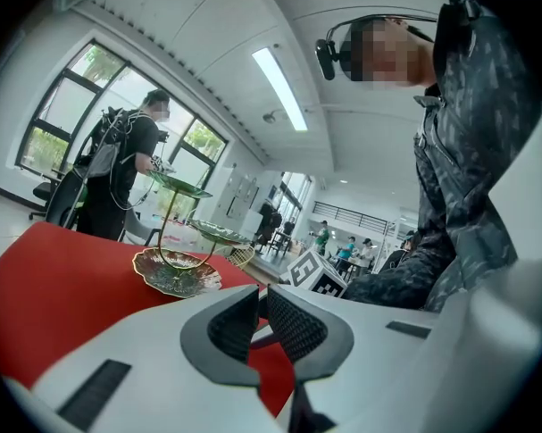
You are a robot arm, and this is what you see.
Out of the surface at 147,209 and the surface at 195,112, which one is the farther away?
(A) the surface at 195,112
(B) the surface at 147,209
A
Now find how far the surface at 203,212 is from the surface at 329,137.
(A) 2.72 m
(B) 1.27 m
A
In this picture, how far from the camera is the surface at 181,273?
(A) 0.08 m
(B) 0.34 m
(C) 0.17 m
B
Let me know the depth of the surface at 329,137.
(A) 0.93 m
(B) 3.96 m
(C) 1.92 m
C
How far does the camera sit from the surface at 267,269?
(A) 1.99 m
(B) 3.02 m
B
Depth to the surface at 203,212, please.
(A) 2.61 m
(B) 8.83 m
(C) 4.80 m
A
If you stretched a string from the surface at 181,273 straight to the surface at 267,269, how long would it be?
(A) 1.58 m
(B) 2.88 m
B
I want to know how far the surface at 361,159 is from the camera.
(A) 5.74 m
(B) 2.28 m
(C) 3.62 m
(D) 9.09 m
B
